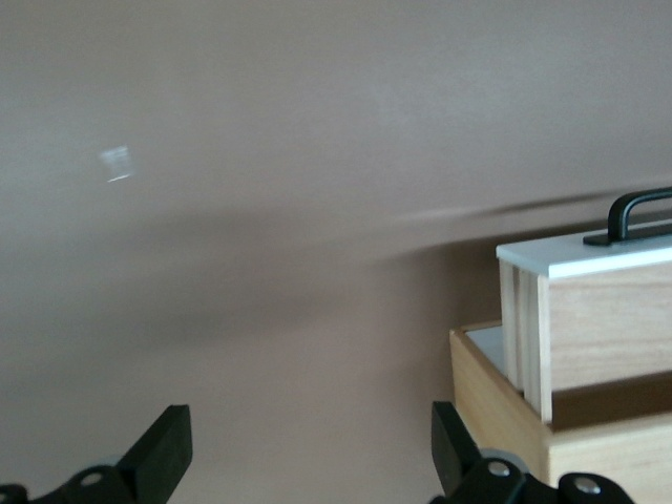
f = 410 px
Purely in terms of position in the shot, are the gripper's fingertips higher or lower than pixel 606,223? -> lower
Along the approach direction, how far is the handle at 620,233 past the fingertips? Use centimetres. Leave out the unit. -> 14.1
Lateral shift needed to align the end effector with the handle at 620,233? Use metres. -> right: 0.218
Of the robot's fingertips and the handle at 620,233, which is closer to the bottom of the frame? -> the robot's fingertips
